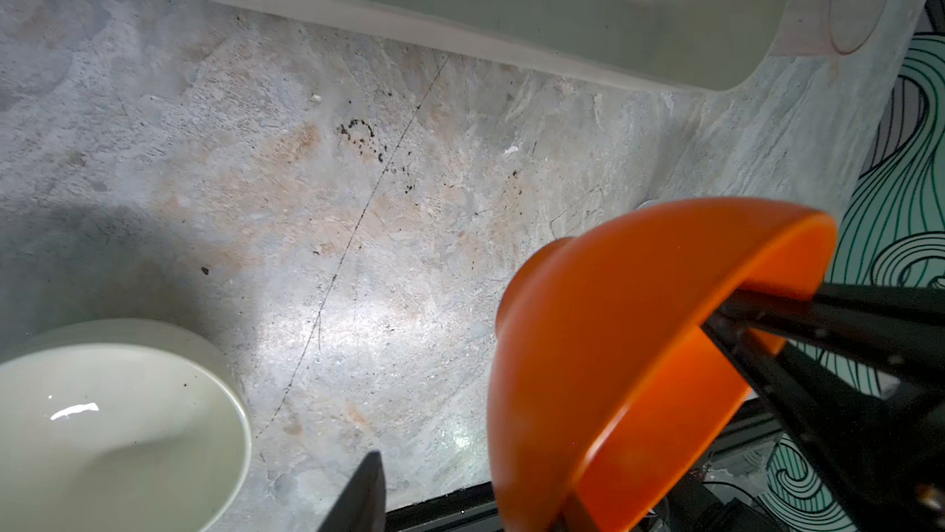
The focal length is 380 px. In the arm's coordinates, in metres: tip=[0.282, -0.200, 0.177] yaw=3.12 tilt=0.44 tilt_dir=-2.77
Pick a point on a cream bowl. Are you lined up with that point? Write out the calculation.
Cream bowl: pixel (78, 449)
Spot straight below the gripper: (342, 260)
Offset right in the image ~ -0.148 m
Offset up in the image ~ -0.080 m
Image right, in the arm's axes = (cos(yaw), sin(yaw)) = (cos(3.12), sin(3.12)) = (-1.000, 0.022)
Image up, in the arm's axes = (-sin(yaw), cos(yaw)) = (-0.022, -1.000)
Move = offset right * image right + offset up * image up = -0.148 * (-1.000, 0.022) + (-0.080) * (-0.022, -1.000) = (0.150, 0.077) m
Goal = tip + move = (0.282, -0.200) + (0.150, 0.077) = (0.432, -0.123) m
Length of the move = sqrt(0.150**2 + 0.077**2) = 0.169 m
Lined up (within 0.02 m)? 0.169 >= 0.02, so no
